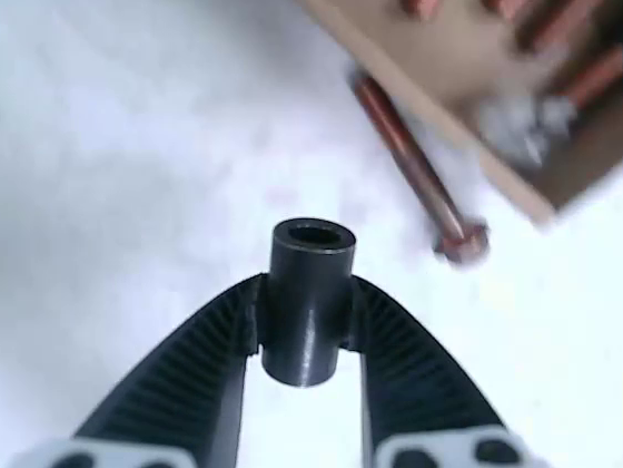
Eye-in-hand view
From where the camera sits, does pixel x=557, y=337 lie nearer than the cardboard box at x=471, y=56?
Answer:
No.
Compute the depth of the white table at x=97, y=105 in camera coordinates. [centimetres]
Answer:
16.8 cm.
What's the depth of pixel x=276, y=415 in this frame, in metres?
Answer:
0.205 m.
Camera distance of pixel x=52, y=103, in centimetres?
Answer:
16.8 cm.
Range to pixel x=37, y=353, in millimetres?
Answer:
202 mm.
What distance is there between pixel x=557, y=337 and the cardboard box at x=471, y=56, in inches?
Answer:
4.2 in.
